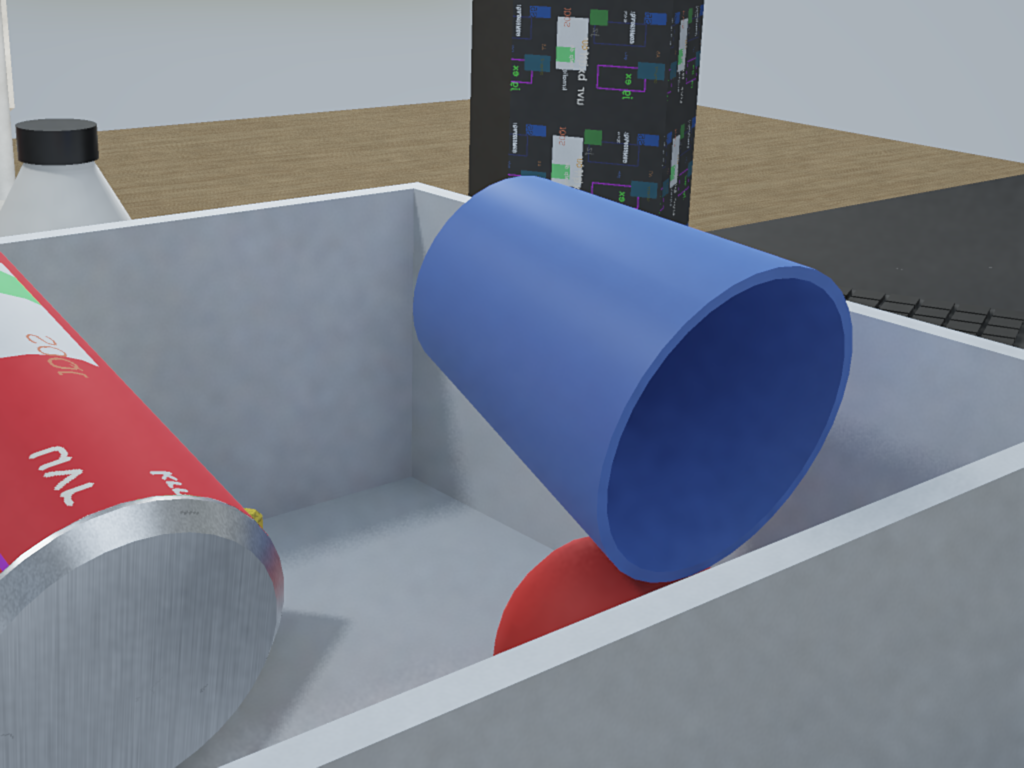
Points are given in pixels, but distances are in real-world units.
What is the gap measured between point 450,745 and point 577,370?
0.13 meters

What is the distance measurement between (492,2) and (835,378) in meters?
1.55

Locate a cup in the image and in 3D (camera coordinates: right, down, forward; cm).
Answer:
(589, 338), at (1.7, -1.0, 32.5)

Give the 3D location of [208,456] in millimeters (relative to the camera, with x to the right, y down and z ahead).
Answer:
(-108, 26, 516)

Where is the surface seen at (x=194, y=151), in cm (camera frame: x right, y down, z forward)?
(-104.4, -76.4, 477.1)

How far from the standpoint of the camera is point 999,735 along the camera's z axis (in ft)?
1.06

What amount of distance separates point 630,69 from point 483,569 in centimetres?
24.6

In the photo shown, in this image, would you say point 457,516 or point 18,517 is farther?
point 457,516

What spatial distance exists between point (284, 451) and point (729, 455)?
0.21 meters

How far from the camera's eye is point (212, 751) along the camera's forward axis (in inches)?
15.58

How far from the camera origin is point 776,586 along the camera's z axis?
24.8 centimetres

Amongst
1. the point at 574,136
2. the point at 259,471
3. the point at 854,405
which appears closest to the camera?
the point at 854,405

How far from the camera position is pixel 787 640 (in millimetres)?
255

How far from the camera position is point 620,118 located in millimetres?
640

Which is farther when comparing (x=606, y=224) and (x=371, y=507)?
(x=371, y=507)

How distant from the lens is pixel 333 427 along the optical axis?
54.9 cm

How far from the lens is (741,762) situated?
0.26 meters

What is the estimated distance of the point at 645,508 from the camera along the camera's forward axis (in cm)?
37.5
